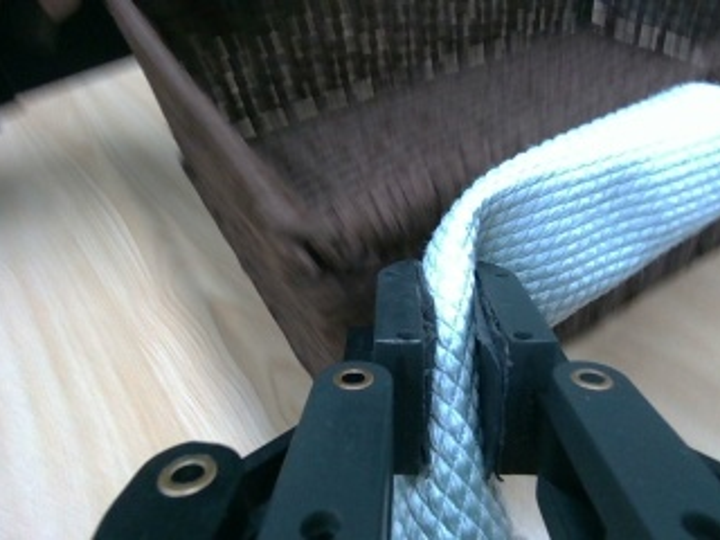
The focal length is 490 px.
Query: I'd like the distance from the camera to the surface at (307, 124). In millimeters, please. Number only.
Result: 332
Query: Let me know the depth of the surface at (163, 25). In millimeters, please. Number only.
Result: 271
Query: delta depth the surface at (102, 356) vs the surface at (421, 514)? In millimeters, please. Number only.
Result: 164
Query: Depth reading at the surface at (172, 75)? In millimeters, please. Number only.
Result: 153
